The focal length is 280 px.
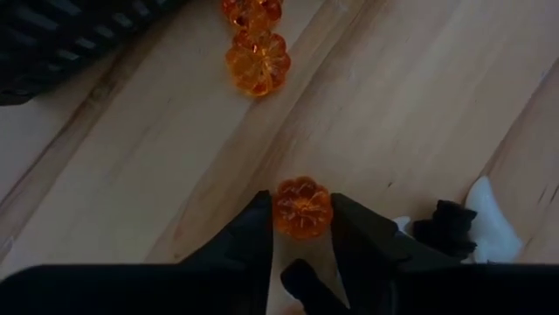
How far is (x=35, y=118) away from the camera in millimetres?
94

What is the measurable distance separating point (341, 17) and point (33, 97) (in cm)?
10.8

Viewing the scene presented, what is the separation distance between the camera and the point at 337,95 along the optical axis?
0.332 ft

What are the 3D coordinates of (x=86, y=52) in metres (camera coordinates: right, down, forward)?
(-0.062, -0.035, 0.090)

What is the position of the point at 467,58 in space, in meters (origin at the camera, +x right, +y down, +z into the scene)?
(0.069, -0.038, 0.104)

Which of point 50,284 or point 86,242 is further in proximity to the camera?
point 86,242

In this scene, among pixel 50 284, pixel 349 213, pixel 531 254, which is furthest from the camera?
pixel 531 254

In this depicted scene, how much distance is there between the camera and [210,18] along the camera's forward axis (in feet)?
0.316

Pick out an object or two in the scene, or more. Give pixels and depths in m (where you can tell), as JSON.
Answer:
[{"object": "small translucent orange pumpkin trinket", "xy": [302, 206], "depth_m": 0.092}, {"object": "tiny black trinket", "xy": [447, 226], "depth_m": 0.097}, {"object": "black mesh basket", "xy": [61, 39]}]

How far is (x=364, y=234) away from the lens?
0.245 feet

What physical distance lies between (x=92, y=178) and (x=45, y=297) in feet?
0.231

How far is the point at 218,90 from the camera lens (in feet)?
0.320

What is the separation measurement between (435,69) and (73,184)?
0.134 metres

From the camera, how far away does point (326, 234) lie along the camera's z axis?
99 millimetres

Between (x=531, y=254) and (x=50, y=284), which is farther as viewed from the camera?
(x=531, y=254)

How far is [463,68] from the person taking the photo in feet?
0.342

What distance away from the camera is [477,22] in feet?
0.341

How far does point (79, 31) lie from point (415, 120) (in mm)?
113
